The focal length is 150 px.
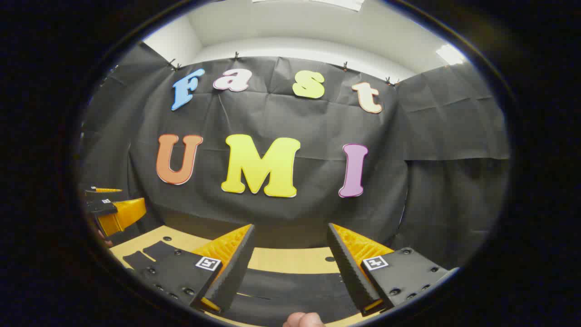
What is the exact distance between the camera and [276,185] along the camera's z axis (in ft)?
2.154

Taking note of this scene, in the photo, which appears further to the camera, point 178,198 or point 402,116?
point 402,116

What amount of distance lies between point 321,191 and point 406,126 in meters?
0.888

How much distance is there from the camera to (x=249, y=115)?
0.681m

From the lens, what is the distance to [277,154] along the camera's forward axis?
675 millimetres

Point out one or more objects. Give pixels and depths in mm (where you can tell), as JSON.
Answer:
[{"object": "tabletop", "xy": [330, 260], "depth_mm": 566}, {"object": "jeans", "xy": [291, 286]}]

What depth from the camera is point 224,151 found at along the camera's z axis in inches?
25.18

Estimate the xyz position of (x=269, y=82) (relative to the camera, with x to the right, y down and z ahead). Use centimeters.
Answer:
(-13.4, -58.2, 74.7)

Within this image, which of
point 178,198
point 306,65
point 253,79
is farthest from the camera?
point 306,65

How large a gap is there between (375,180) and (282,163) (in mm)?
555

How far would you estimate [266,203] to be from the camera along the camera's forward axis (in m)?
0.645

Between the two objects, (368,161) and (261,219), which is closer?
(261,219)

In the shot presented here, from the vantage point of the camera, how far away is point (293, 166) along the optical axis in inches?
26.95

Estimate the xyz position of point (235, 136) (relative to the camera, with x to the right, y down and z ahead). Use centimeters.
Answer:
(-26.9, -17.0, 65.3)

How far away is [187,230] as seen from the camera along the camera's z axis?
0.598m

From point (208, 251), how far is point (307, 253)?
0.728 metres

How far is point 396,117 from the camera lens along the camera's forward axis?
2.827ft

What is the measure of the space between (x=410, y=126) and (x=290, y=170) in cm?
97.4
